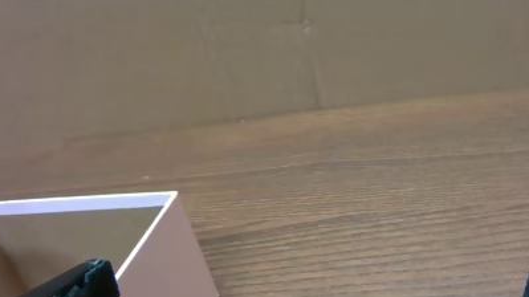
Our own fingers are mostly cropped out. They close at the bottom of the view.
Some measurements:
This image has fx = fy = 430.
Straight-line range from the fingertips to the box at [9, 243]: 14.3 inches.
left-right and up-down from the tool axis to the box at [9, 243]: Left 9.9 inches and down 6.3 inches.
